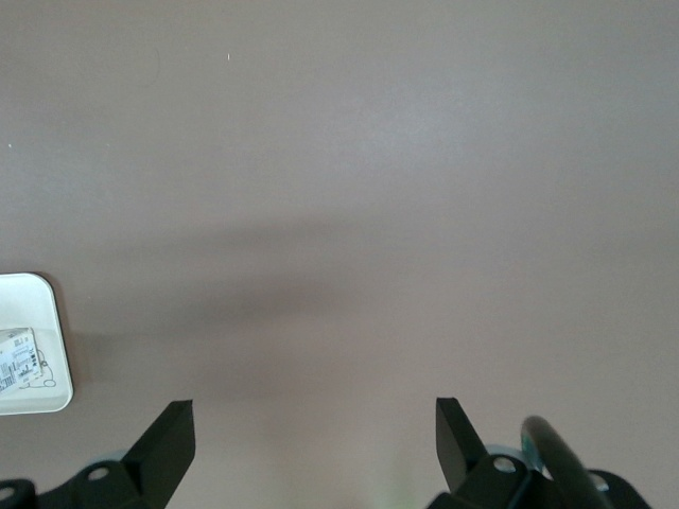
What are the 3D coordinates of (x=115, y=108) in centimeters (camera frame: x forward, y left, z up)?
(54.8, 30.6, 19.9)

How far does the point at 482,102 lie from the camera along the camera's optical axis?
0.54m

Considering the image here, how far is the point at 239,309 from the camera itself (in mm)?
603

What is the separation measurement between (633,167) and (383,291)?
0.38 meters

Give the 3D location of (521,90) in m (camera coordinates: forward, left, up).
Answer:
(0.536, -0.236, 0.218)

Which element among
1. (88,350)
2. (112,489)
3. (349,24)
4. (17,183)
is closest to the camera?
(112,489)

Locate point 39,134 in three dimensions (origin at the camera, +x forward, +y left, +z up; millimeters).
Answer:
(555, 413, 167)

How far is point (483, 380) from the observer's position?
2.041ft

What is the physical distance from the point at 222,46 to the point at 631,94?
54.1 centimetres

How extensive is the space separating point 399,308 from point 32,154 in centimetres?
55.6

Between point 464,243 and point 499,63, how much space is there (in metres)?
0.24

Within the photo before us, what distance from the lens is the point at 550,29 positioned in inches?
20.49

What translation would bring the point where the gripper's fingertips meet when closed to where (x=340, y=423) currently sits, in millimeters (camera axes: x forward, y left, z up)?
(476, -7, -202)

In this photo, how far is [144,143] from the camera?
1.826ft

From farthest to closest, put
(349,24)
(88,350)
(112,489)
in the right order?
(88,350) → (349,24) → (112,489)

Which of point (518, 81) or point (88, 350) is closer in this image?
point (518, 81)

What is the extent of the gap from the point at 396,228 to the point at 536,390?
334 mm

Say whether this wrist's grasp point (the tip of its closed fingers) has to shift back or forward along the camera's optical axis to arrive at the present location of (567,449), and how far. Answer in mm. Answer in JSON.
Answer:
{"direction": "back", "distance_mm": 46}

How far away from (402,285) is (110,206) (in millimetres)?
429

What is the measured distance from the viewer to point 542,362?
615 millimetres

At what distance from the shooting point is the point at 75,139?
55.6 centimetres

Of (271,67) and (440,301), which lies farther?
(440,301)

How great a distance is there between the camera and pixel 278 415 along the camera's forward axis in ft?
2.10

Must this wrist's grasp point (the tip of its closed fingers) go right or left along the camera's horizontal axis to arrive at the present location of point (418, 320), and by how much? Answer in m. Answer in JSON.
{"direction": "right", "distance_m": 0.123}

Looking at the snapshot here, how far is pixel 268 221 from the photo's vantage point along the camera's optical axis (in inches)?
22.69

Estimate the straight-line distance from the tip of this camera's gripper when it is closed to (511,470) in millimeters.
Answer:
81

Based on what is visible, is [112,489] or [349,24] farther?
[349,24]
